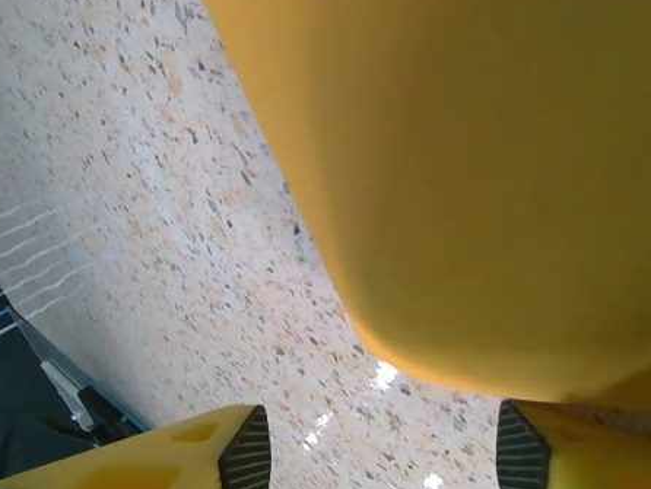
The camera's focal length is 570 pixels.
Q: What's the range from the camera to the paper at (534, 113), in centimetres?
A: It's about 5.9 centimetres away.
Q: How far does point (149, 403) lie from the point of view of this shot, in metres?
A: I'd say 0.323 metres.
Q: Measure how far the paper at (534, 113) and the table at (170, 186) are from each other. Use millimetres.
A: Around 107 millimetres.
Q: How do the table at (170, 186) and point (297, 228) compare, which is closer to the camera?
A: Pretty sure it's point (297, 228).
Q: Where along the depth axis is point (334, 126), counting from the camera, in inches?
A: Around 3.3 inches.
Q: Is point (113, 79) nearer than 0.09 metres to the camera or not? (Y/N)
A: N
